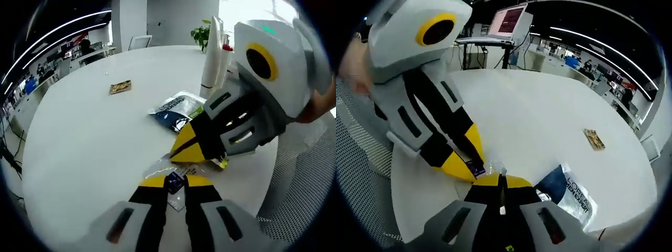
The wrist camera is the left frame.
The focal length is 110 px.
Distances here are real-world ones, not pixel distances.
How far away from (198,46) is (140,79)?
1.422 m

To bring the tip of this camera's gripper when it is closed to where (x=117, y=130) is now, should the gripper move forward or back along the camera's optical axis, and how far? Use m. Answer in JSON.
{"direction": "forward", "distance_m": 0.047}

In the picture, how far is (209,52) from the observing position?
0.165 meters

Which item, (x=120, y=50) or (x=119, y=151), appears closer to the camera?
(x=119, y=151)

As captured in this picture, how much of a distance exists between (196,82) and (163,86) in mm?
103

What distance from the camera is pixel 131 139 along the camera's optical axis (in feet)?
0.529

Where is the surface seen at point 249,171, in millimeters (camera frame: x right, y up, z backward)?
(119, -69, -124)

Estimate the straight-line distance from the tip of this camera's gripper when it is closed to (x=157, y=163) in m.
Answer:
0.019

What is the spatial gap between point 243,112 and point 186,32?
3018mm

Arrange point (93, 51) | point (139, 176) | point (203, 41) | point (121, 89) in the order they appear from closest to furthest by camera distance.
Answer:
point (139, 176) → point (121, 89) → point (203, 41) → point (93, 51)

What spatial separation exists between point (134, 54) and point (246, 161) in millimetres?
860

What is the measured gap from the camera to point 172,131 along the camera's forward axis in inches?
6.86

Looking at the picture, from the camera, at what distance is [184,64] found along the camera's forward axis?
1.455ft

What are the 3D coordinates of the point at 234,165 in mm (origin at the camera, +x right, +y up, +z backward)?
(93, -57, -134)

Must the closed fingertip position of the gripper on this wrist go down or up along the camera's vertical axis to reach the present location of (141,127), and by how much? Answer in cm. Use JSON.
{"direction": "up", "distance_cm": 4.8}

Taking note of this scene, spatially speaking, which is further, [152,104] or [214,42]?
[152,104]

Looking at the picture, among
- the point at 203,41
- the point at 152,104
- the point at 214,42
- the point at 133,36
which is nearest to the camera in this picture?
the point at 214,42

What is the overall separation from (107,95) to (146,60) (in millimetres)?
348

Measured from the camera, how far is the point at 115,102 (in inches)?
8.99

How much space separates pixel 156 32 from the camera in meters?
2.497

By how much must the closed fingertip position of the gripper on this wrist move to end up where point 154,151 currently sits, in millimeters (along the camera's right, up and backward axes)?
(-19, 14, -24)

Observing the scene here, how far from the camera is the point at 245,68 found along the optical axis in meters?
0.065

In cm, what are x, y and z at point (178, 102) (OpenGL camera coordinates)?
(1.7, 4.6, -22.1)

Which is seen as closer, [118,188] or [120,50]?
[118,188]

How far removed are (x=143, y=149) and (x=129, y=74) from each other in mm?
312

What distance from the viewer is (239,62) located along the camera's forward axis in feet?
0.225

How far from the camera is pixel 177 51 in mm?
717
